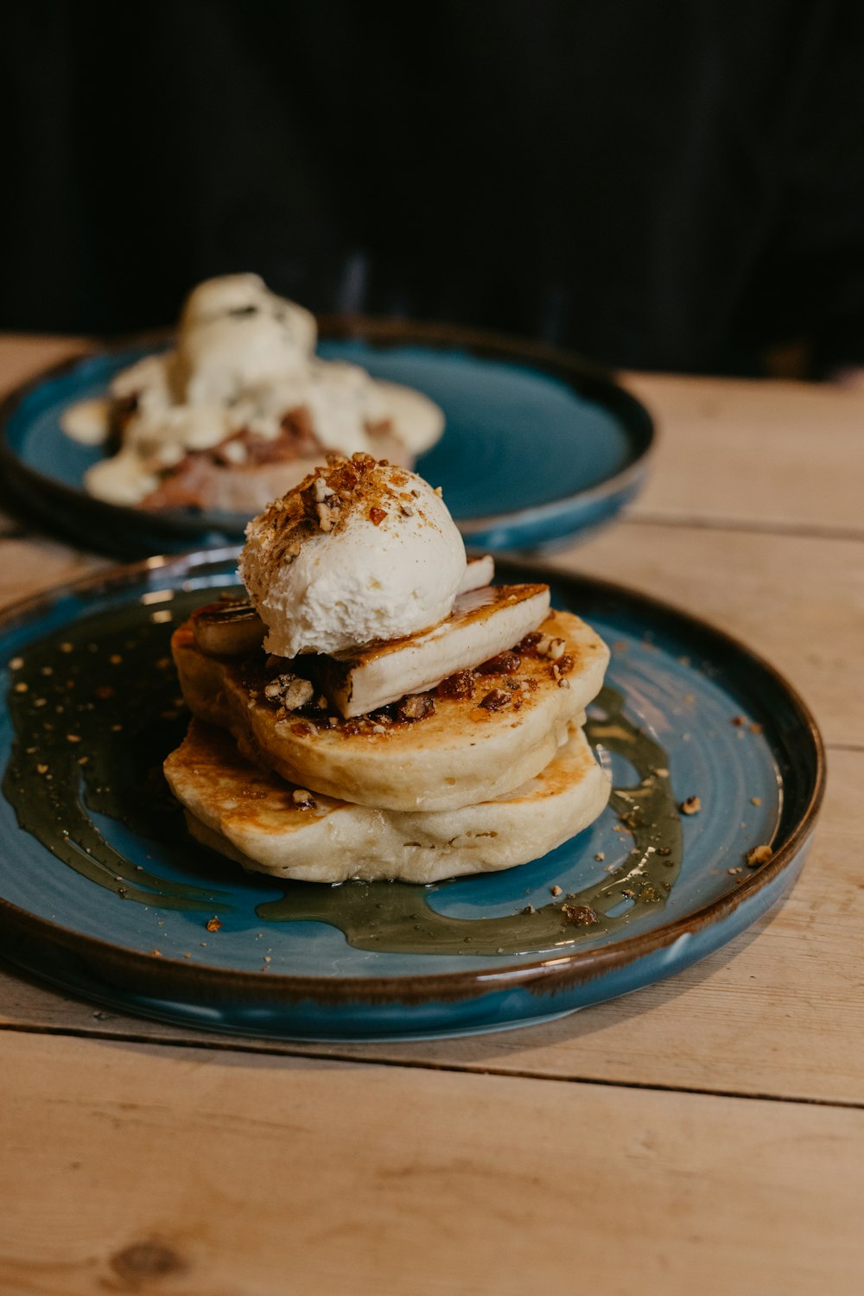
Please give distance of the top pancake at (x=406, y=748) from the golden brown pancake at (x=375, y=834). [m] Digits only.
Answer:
0.03
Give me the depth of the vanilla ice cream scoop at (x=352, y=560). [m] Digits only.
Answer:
0.52
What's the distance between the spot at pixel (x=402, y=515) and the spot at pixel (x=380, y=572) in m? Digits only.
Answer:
0.02
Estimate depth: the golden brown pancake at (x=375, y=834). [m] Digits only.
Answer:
0.52
